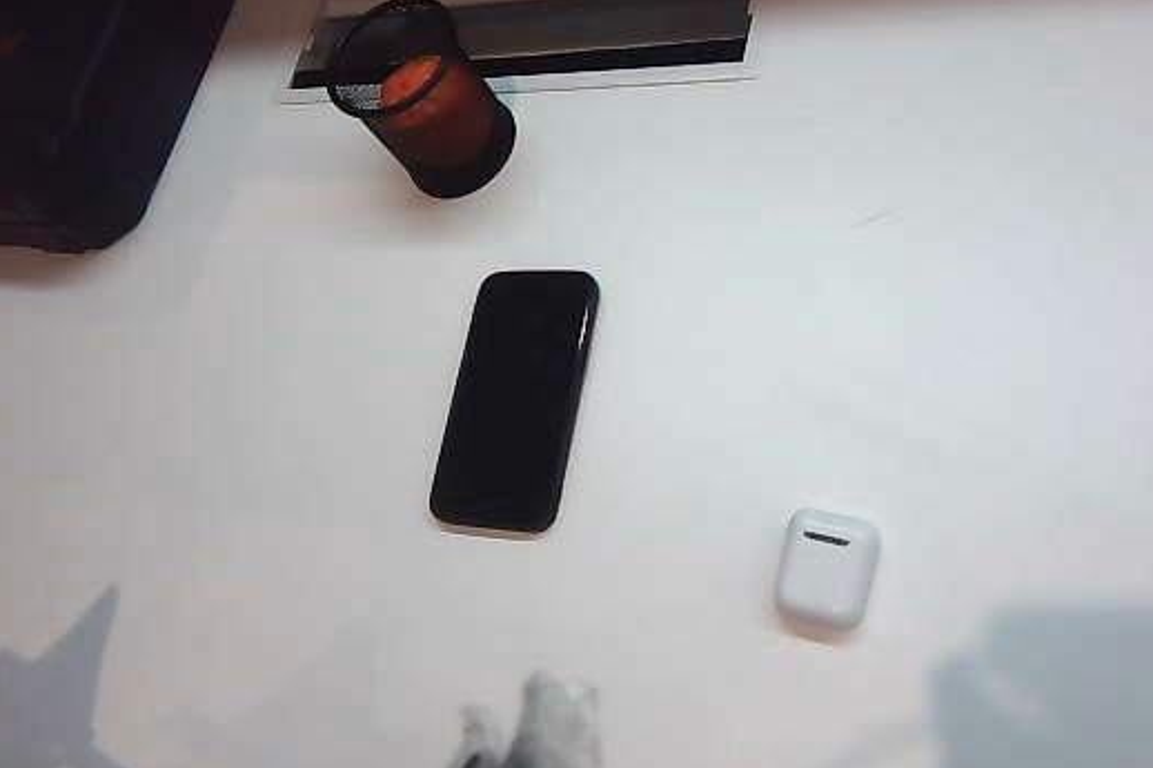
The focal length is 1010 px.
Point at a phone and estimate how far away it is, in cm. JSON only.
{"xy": [501, 464], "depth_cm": 58.6}
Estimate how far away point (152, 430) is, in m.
0.71
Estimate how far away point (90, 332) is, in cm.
77.4
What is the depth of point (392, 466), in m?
0.62
